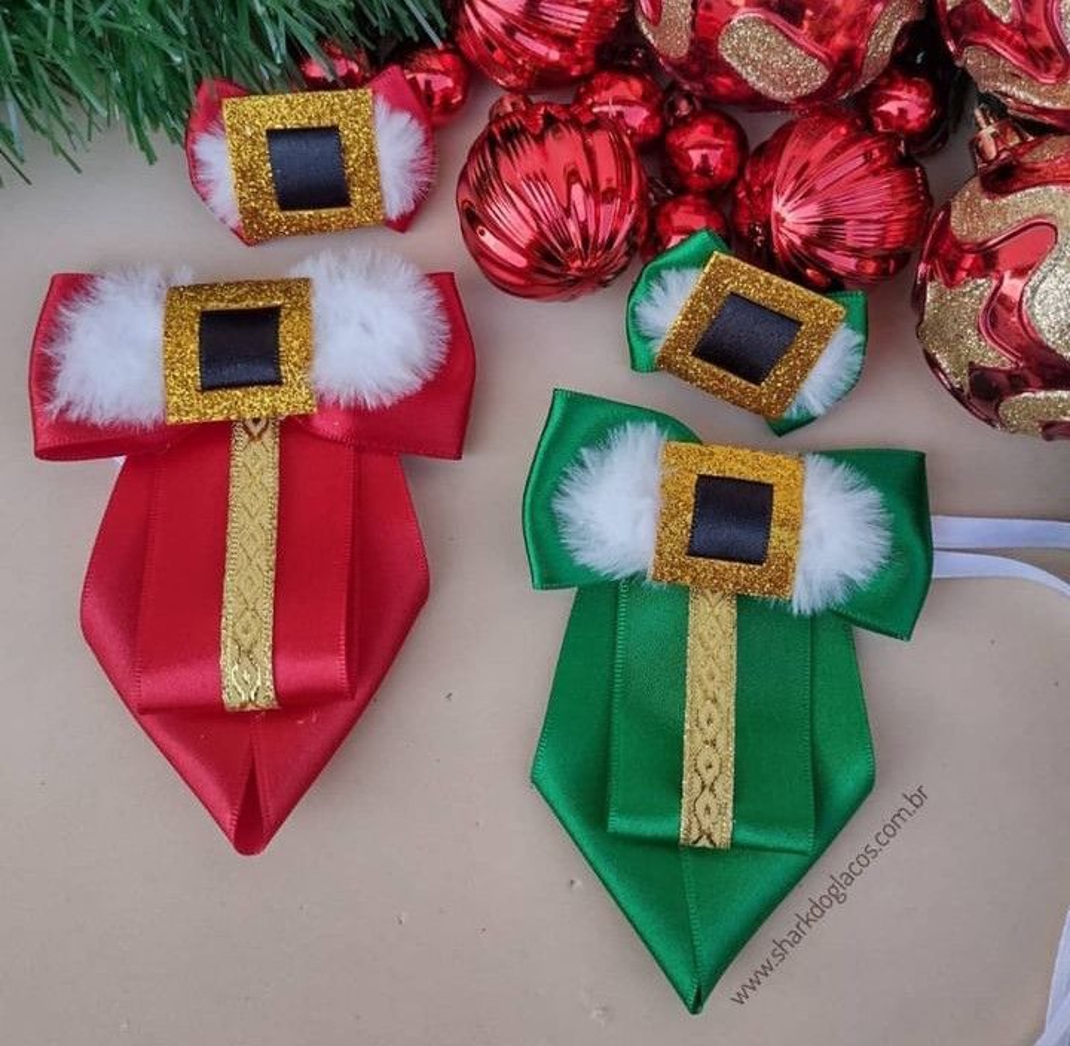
Prompt: Before I go further, how long is the green satin ribbon at column 648, row 699?
[A] 0.243 metres [B] 0.445 metres [C] 0.132 metres [D] 0.816 metres
Response: C

Prompt: How wide is the red satin ribbon at column 315, row 578, so I know how far to open the claw?
[A] 0.094 metres [B] 0.173 metres [C] 0.578 metres [D] 0.316 metres
Response: A

Prompt: What's the minimum gripper opening that fits around the red christmas ornament at column 831, row 202?
[A] 0.073 metres [B] 0.043 metres
Response: B

Prompt: how long the red satin ribbon at column 315, row 578 in real life
[A] 0.080 metres [B] 0.219 metres [C] 0.132 metres [D] 0.364 metres
Response: C

Prompt: Could you estimate how far the red satin ribbon at column 315, row 578 is from the camera?
[A] 0.159 metres [B] 0.257 metres [C] 0.415 metres [D] 0.670 metres
Response: C

